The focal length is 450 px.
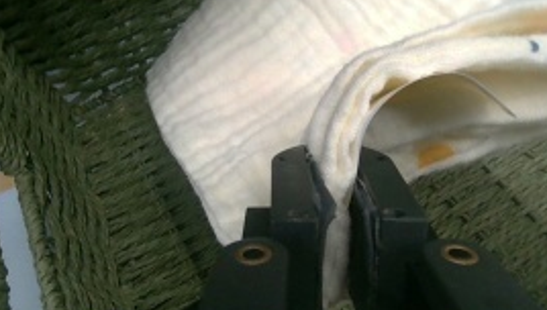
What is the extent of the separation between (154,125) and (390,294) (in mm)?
216

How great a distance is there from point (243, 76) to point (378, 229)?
9.5 cm

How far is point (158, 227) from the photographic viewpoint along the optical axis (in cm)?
23.2

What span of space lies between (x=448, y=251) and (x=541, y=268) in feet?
0.510

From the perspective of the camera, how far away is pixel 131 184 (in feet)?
0.815

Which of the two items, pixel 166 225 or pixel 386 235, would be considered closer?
pixel 386 235

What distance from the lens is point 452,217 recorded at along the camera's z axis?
210mm

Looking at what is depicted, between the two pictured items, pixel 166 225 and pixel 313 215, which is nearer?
pixel 313 215

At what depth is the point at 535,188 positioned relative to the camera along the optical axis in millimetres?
210

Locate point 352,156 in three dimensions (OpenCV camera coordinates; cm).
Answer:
(1.7, 0.0, 9.4)

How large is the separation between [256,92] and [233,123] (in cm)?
1.3

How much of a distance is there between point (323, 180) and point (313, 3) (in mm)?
78

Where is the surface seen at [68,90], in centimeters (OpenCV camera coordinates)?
(-12.2, -3.8, 26.7)

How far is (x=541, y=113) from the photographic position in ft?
0.357

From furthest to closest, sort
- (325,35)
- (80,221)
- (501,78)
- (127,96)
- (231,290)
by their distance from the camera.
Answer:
(127,96) → (80,221) → (325,35) → (501,78) → (231,290)

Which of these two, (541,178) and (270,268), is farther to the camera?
(541,178)

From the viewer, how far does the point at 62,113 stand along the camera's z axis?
0.258 meters

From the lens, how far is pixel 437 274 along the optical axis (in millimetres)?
64

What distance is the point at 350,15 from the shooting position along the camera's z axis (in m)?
0.134

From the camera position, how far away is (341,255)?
0.290 ft

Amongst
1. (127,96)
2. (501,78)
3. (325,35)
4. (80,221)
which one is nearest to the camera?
(501,78)

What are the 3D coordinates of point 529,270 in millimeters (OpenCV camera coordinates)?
(114, 51, 191)

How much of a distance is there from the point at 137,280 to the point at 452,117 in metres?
0.169
